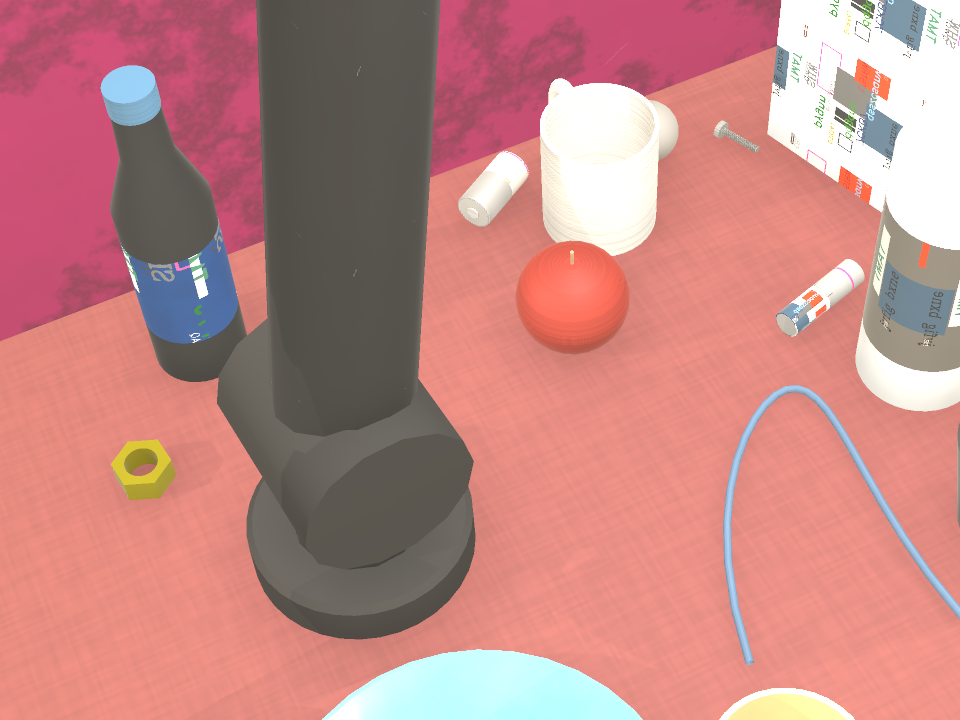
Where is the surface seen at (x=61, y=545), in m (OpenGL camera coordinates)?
(-0.251, -0.111, -1.063)

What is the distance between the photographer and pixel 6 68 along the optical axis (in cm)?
120.8

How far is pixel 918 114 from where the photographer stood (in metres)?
0.958

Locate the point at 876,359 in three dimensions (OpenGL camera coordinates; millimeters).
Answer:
(241, 0, -1078)

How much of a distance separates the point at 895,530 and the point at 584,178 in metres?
0.292

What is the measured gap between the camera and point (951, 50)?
1.051 meters

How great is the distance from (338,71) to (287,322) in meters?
0.166

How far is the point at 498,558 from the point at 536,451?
79 mm

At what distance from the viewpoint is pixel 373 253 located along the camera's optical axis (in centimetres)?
81.1

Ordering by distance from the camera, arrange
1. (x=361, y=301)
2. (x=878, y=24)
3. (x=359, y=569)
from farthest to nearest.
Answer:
(x=878, y=24) > (x=359, y=569) > (x=361, y=301)

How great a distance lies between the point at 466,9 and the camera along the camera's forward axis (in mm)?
1358

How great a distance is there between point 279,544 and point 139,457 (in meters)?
0.129

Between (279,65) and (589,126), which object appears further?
(589,126)

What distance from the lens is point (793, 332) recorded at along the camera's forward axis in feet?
3.690

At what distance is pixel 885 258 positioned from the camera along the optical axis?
101.7 centimetres

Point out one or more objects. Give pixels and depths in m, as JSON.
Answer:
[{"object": "battery", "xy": [493, 189], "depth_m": 1.191}, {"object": "bolt", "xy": [724, 130], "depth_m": 1.237}]

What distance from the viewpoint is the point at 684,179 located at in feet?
4.006

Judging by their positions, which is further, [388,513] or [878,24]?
[878,24]
